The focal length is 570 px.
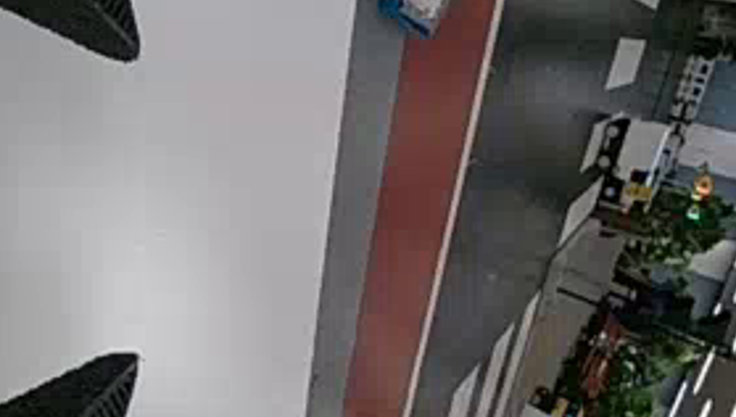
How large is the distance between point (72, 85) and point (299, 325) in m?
0.322

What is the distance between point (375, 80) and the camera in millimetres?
2055

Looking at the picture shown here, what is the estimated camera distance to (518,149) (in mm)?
3893

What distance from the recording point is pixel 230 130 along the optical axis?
14.91 inches

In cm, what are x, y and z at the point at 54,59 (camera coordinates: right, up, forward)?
(-14.7, 7.0, 26.5)

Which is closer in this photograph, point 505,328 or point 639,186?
point 505,328

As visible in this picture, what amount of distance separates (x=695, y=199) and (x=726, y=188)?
3.463 meters

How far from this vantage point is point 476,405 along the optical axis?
533.8 cm

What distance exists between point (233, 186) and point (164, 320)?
10.2cm

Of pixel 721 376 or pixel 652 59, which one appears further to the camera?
pixel 721 376

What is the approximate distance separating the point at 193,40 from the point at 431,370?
367.5 cm

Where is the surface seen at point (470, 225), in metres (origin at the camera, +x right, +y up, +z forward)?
(0.631, -0.105, 3.525)

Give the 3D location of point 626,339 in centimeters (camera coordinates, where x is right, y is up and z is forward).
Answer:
(474.0, -239.9, 1046.3)

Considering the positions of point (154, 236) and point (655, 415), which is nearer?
point (154, 236)

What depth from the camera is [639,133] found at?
6.601 meters

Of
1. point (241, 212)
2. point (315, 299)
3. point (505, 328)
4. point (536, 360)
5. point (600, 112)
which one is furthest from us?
point (536, 360)

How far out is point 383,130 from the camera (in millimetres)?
2221

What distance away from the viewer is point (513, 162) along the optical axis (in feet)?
12.726

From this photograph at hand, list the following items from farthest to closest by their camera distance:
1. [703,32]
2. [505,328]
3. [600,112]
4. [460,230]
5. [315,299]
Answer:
[703,32] > [600,112] > [505,328] > [460,230] > [315,299]

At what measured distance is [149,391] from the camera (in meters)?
0.391

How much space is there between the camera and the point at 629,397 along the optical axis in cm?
1020.6

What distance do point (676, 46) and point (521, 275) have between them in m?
6.012

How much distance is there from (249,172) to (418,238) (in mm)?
2489
